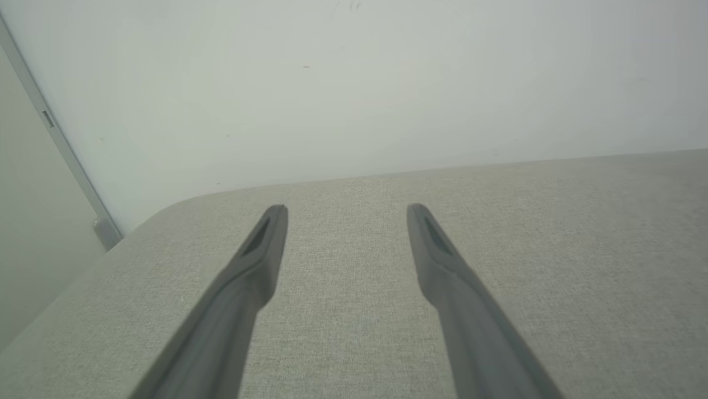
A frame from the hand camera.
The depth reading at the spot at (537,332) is 8.3 inches.
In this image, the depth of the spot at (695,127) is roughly 22.8 inches.
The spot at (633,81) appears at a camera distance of 21.7 inches.
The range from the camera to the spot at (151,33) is 22.9 inches.
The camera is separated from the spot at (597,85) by 22.1 inches.
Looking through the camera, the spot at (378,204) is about 15.5 inches away.
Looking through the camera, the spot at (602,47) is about 20.9 inches away.
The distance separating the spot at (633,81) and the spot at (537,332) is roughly 24.9 inches.
